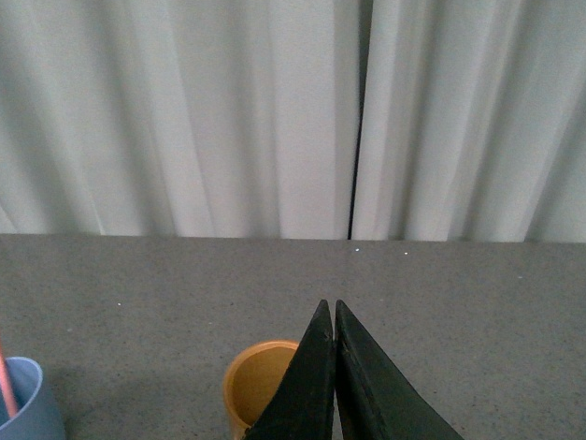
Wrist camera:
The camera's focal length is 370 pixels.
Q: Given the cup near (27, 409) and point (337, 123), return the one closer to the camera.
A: For the cup near (27, 409) versus point (337, 123), closer to the camera is the cup near (27, 409).
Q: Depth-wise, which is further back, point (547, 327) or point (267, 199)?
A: Between point (547, 327) and point (267, 199), the greater distance from the camera belongs to point (267, 199).
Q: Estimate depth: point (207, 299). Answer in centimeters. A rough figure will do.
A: From the lens, point (207, 299) is about 54 cm away.
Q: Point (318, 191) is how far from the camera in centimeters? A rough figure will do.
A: Seen from the camera, point (318, 191) lies at a depth of 63 cm.
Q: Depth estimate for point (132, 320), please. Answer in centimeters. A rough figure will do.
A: Seen from the camera, point (132, 320) lies at a depth of 51 cm.
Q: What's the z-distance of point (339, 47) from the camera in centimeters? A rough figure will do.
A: Relative to the camera, point (339, 47) sits at a depth of 51 cm.
